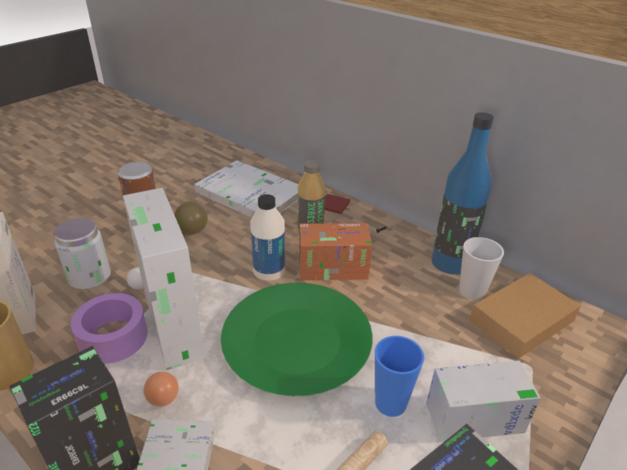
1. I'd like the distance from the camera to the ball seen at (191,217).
about 103.2cm
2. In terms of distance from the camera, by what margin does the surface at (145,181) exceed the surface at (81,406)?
about 47.1cm
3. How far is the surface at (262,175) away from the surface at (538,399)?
about 77.2cm
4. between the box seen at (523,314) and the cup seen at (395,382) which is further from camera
the box
